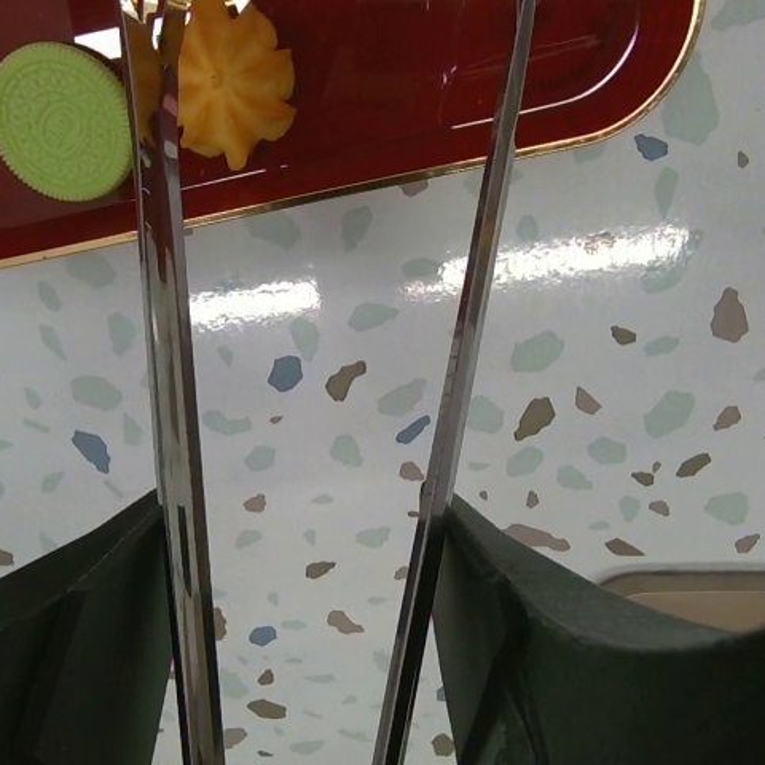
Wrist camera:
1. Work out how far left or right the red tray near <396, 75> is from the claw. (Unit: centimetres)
right by 2.5
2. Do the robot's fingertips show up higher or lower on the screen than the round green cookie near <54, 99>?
lower
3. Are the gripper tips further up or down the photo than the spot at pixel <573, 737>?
up
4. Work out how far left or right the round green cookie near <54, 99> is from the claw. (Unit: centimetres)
left by 7.4
